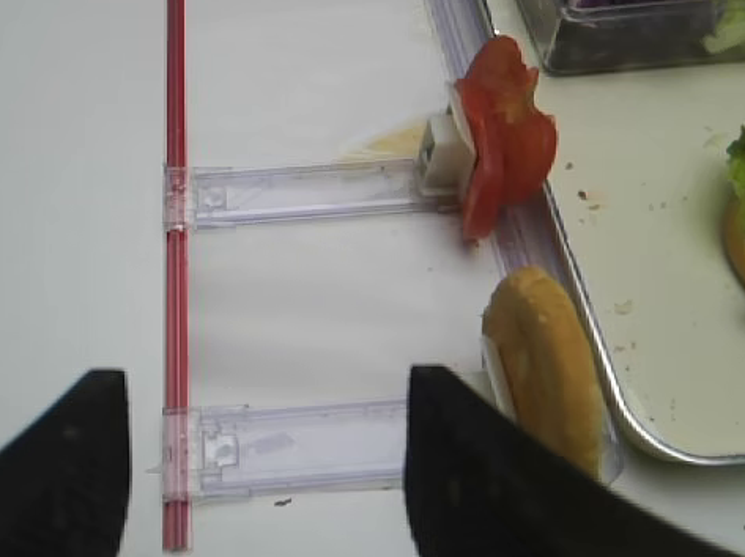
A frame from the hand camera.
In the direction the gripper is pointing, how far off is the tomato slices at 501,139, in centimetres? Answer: approx. 25.3 cm
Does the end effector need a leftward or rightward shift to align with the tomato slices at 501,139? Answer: right
